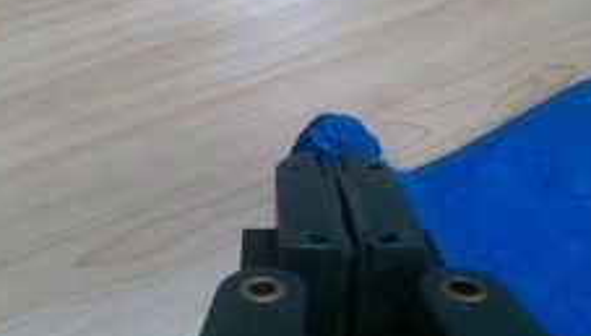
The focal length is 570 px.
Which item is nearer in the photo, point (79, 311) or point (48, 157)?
point (79, 311)

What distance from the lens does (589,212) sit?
0.244 m

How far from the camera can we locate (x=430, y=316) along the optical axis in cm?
6.9

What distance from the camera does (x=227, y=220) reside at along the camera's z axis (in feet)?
0.697

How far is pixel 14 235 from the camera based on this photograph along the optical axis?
0.634 ft

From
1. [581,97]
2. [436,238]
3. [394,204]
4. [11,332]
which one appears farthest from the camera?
[581,97]

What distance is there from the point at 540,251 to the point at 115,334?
0.539 ft

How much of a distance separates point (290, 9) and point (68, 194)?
0.141 m

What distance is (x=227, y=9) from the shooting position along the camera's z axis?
0.271 meters

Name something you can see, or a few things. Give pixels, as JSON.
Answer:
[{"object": "blue tuft", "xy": [339, 134]}]

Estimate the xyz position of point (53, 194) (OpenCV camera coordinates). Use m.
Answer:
(-0.090, 0.010, 0.204)

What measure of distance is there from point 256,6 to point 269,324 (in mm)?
232

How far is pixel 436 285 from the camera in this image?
0.074 meters

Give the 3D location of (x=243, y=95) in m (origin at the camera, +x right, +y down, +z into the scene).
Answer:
(-0.023, -0.032, 0.245)

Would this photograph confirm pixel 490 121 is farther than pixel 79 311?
Yes

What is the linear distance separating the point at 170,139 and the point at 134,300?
0.068m

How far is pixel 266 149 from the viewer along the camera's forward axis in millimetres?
232

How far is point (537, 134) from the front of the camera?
0.260m
